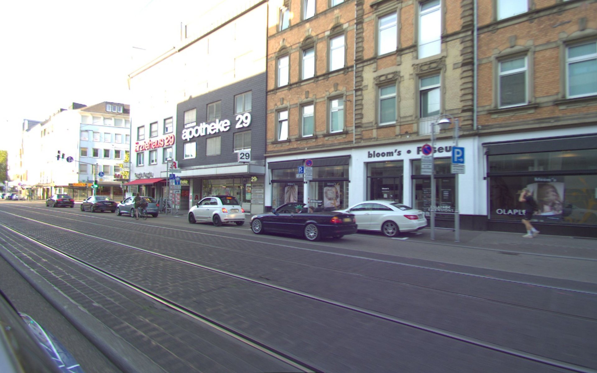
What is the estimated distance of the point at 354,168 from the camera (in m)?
17.8

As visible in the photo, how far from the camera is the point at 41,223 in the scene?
15961 mm

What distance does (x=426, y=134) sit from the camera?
1530 centimetres

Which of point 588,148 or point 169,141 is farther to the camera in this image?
point 169,141

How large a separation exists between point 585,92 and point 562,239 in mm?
5564

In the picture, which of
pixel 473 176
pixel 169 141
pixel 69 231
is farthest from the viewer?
pixel 169 141

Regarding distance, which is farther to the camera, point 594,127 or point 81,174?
point 81,174

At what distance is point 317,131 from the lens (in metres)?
19.8

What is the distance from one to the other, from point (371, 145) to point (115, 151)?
58.5 m

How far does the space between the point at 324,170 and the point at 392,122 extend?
5.69 m

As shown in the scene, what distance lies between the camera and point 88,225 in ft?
47.7

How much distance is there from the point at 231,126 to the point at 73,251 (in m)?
19.1

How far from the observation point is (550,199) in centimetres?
1262

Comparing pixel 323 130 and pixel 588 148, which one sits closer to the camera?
pixel 588 148

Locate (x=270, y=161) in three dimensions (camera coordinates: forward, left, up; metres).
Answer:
(22.59, 1.71, 1.68)

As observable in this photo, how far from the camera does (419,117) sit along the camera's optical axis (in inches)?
616

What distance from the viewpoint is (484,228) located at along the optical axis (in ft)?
44.2

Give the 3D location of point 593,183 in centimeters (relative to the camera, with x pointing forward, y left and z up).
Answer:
(1452, -1401, 9)

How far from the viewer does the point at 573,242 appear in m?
10.5

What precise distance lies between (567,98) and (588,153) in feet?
7.53

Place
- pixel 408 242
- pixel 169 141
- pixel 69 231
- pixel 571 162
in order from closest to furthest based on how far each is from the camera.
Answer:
1. pixel 408 242
2. pixel 69 231
3. pixel 571 162
4. pixel 169 141

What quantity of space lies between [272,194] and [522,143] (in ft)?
49.2

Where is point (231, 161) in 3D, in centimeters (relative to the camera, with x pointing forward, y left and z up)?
(2542, 511, 193)
